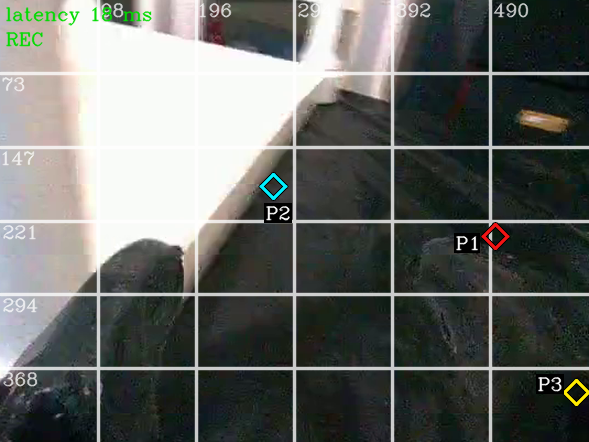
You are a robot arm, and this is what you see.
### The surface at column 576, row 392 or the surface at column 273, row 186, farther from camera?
The surface at column 273, row 186 is deeper.

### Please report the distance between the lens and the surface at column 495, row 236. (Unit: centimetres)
Its depth is about 31 centimeters.

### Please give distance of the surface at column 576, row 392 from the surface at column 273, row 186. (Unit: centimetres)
My estimate is 26 centimeters.

